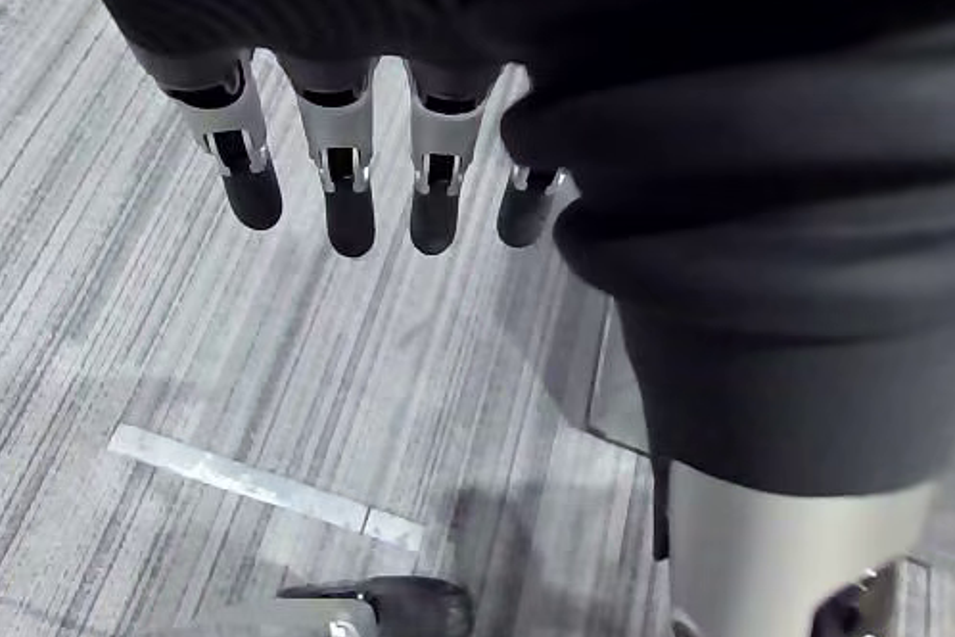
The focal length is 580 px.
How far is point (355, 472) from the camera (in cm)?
57.2
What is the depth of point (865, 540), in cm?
7.6
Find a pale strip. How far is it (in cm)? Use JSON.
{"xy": [263, 490], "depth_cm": 54.9}
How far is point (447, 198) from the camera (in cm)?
17.5
